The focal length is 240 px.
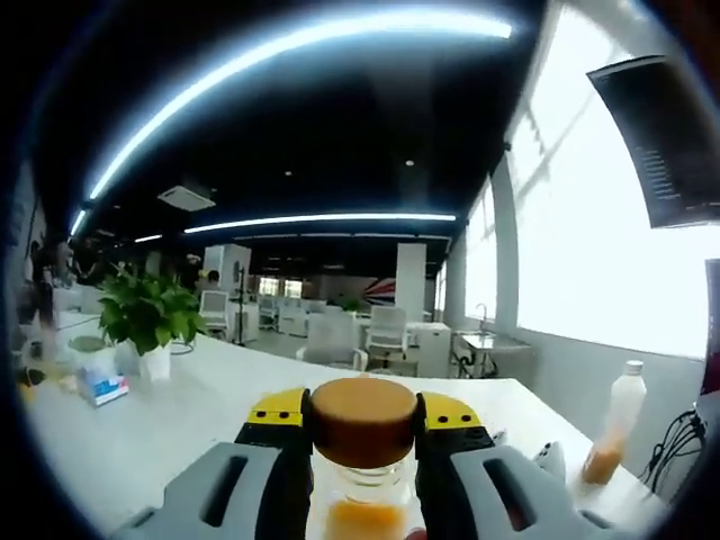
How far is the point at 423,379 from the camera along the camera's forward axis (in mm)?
844

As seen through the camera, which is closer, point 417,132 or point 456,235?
point 417,132

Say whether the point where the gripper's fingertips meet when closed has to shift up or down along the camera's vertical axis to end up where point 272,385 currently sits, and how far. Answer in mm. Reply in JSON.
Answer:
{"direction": "down", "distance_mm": 287}

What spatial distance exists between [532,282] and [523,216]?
60.3 cm

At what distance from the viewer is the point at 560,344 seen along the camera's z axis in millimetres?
1038

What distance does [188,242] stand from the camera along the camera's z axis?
4.61m

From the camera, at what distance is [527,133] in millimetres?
1415

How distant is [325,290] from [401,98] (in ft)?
12.52

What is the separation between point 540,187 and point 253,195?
4078 millimetres

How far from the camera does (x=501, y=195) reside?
229.8cm

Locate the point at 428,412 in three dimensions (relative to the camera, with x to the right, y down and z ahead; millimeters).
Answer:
(23, 54, 82)

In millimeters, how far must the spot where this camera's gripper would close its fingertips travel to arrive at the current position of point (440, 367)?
2900

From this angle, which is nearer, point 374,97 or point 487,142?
point 374,97

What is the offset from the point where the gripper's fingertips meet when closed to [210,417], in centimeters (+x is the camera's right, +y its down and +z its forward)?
(-37.2, 26.2, 25.2)

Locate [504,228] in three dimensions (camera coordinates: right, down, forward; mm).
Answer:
(1424, -517, 2211)

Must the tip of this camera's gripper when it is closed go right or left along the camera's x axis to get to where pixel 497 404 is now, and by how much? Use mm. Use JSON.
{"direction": "right", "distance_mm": 375}

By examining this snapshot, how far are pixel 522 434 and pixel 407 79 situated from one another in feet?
8.28

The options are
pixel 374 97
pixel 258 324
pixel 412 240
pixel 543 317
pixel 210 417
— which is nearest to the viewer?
pixel 210 417

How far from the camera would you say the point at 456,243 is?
4698 mm

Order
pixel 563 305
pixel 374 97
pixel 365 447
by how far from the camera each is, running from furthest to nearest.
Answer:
pixel 374 97 > pixel 563 305 > pixel 365 447

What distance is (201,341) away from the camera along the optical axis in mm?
982

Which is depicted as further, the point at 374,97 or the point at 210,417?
the point at 374,97

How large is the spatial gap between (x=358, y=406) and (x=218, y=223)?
540.4 centimetres

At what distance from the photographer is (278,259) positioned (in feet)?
16.25

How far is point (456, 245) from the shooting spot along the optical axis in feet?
15.36

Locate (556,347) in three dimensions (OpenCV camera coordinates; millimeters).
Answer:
(1137, 425, 1086)

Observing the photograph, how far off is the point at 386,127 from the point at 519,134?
1441 mm
